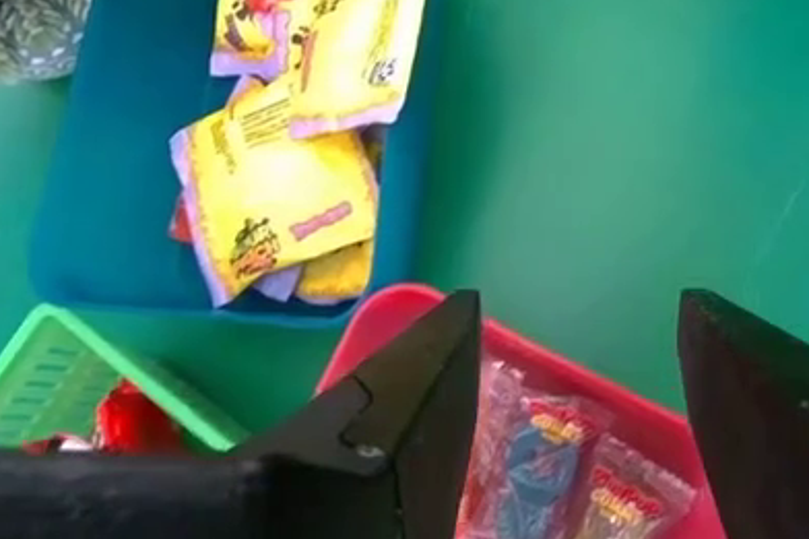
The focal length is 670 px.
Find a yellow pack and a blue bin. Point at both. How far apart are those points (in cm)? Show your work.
Yellow pack: pixel (279, 197), depth ≈ 25.9 cm
Blue bin: pixel (110, 263), depth ≈ 25.6 cm
Offset across the image ≈ 7.0 cm
Depth offset = 25.9 - 25.6 = 0.3 cm
Distance = sqrt(offset across the image^2 + depth offset^2) = sqrt(7.0^2 + 0.3^2) = 7.0 cm
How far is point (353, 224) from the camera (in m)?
0.256
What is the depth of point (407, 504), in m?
0.063
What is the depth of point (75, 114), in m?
0.246
